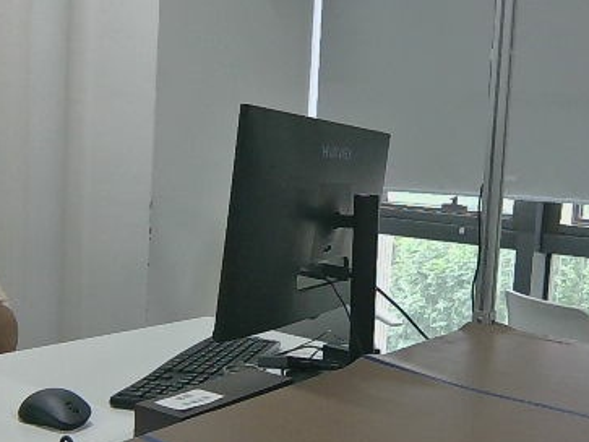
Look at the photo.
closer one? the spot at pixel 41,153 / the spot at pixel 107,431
the spot at pixel 107,431
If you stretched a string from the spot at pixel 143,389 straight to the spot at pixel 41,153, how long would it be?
153.2 cm
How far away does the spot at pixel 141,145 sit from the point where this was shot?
236.3 cm
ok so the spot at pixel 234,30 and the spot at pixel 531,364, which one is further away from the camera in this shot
the spot at pixel 234,30
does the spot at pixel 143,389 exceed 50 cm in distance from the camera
yes
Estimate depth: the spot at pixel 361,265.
118.0 cm
